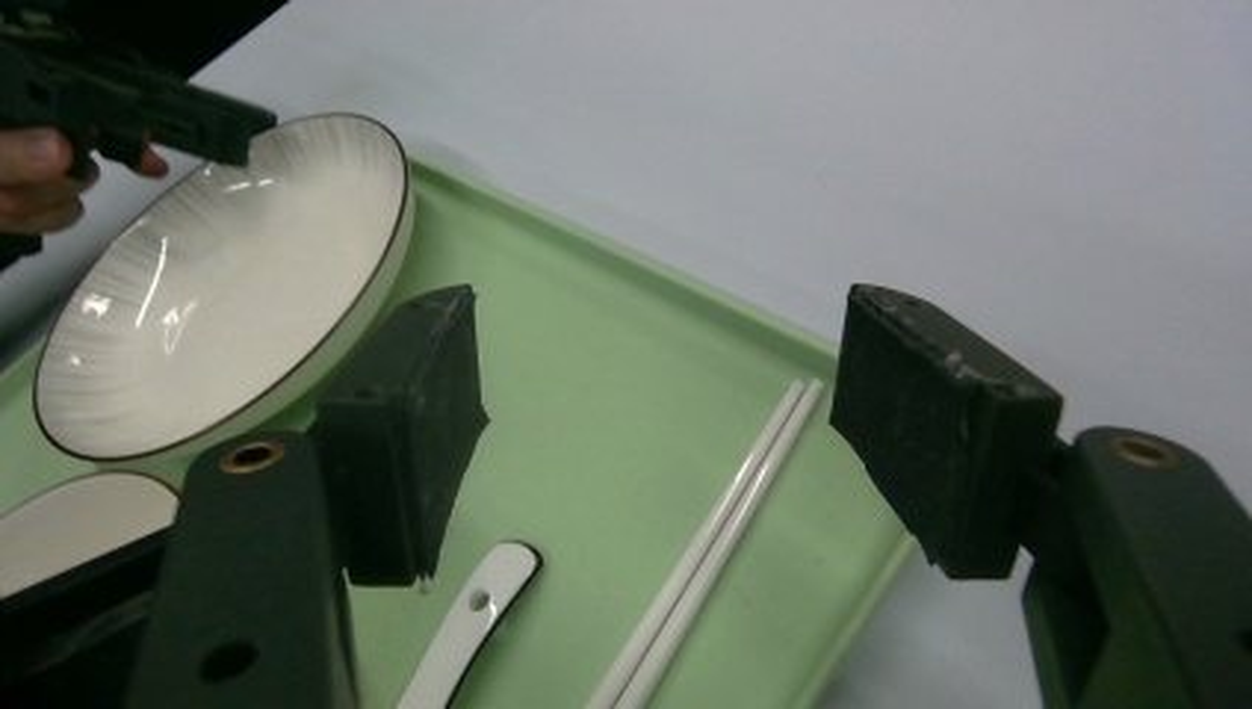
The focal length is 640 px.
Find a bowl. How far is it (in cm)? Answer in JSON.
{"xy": [222, 302], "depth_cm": 30.9}
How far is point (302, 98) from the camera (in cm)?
41.4
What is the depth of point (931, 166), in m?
0.218
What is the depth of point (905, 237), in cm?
20.6
